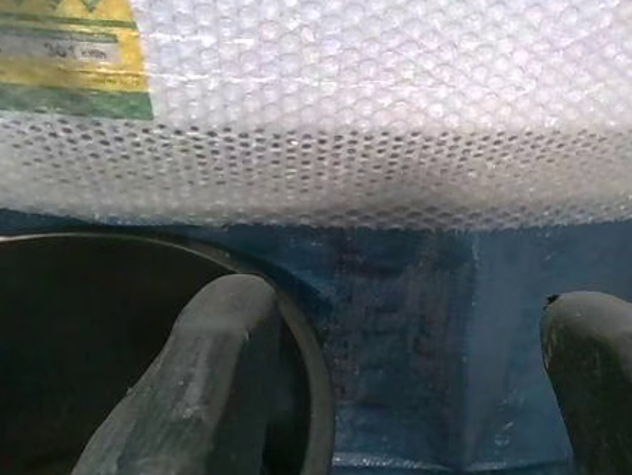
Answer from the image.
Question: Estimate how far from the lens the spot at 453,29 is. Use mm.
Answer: I'd estimate 263 mm.

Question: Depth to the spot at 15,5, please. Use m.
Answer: It's roughly 0.258 m from the lens.

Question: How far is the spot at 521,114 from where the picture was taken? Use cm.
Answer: Approximately 29.5 cm.

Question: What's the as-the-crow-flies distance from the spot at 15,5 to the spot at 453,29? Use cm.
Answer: About 18.9 cm, straight-line.

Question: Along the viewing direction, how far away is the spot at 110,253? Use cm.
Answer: Its depth is about 37.2 cm.

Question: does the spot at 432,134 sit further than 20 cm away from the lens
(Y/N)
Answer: Y

